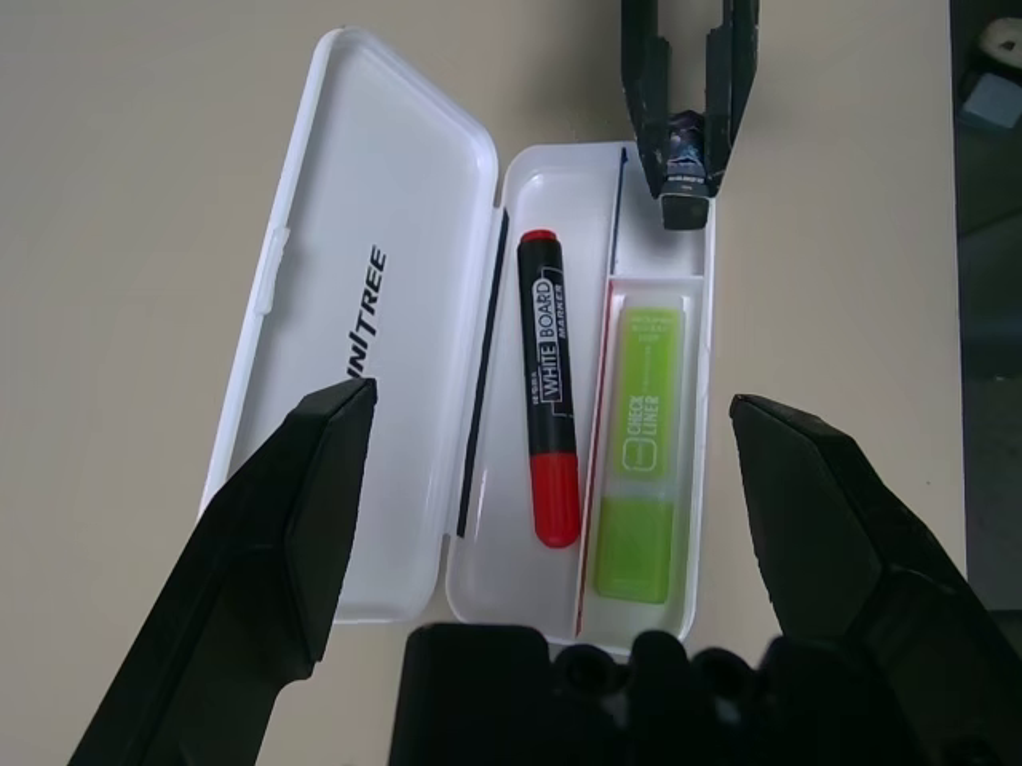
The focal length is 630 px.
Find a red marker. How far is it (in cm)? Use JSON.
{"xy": [545, 409], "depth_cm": 23.4}
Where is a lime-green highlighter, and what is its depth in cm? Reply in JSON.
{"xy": [642, 454], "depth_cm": 22.3}
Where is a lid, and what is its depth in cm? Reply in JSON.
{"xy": [360, 318], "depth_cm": 22.0}
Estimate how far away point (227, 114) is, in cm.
34.7
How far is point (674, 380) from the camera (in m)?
0.231
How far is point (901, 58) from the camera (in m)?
0.253
